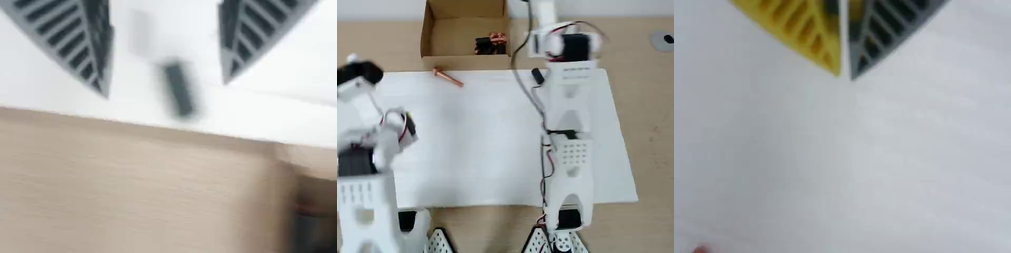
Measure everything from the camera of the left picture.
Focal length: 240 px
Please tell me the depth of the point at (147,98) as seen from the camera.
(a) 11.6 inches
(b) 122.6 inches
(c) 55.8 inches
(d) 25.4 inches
a
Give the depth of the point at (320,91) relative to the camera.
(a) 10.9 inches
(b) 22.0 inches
a
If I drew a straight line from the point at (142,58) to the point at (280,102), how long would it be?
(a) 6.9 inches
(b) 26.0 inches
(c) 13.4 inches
a
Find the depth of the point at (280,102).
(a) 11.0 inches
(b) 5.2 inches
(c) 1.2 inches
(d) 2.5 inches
a
